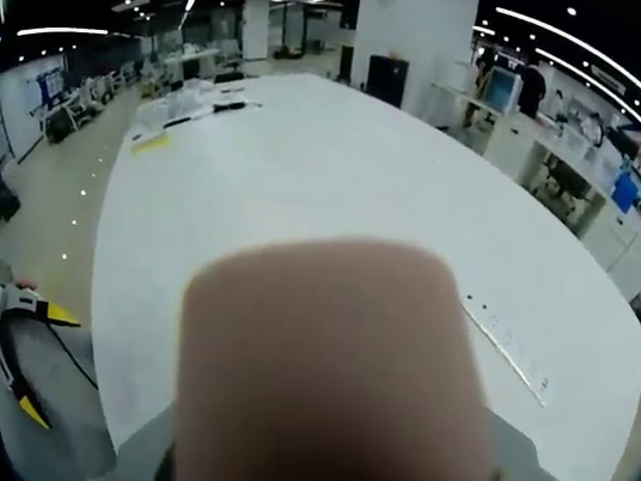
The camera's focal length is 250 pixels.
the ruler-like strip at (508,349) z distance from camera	0.30 m.
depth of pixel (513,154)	1.54 m.
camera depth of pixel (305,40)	4.87 m.
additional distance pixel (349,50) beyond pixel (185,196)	2.21 m.
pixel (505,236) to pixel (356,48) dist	3.16 m.
